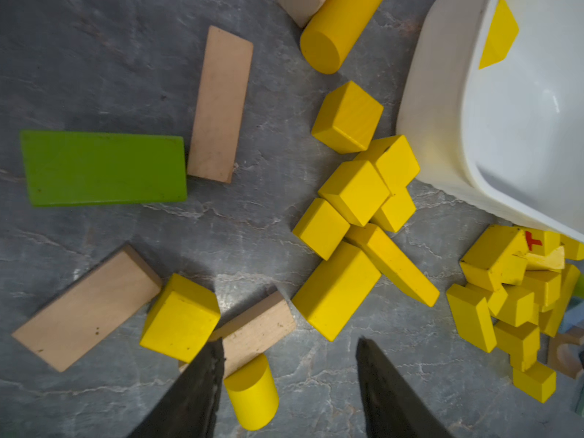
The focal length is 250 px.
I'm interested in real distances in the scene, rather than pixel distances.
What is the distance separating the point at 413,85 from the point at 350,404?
10.09 inches

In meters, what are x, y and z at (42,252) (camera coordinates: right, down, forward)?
(-0.130, 0.016, 0.124)

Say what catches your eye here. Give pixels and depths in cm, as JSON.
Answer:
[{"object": "green flat block", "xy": [103, 168], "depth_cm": 10.5}, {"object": "tan block", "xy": [256, 325], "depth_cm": 16.3}, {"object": "yellow cube", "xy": [179, 318], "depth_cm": 12.7}, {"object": "yellow cylinder", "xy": [252, 395], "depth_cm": 15.2}]

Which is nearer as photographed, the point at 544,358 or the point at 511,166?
the point at 511,166

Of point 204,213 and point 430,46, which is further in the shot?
point 430,46

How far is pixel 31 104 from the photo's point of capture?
0.11 m

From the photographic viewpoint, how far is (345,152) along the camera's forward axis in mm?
177

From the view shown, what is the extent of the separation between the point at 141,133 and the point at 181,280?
8.1cm

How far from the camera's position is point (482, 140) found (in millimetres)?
244

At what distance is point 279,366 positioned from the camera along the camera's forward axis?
0.19 meters

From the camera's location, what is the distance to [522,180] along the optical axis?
10.97 inches

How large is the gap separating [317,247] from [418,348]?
0.566 feet

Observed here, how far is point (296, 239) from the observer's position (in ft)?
0.59

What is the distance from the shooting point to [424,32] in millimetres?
186

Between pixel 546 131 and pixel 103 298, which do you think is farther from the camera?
pixel 546 131

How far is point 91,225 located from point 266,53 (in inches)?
5.50

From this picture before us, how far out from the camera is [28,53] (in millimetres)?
110

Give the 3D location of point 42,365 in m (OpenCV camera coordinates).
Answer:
(-0.137, 0.075, 0.131)
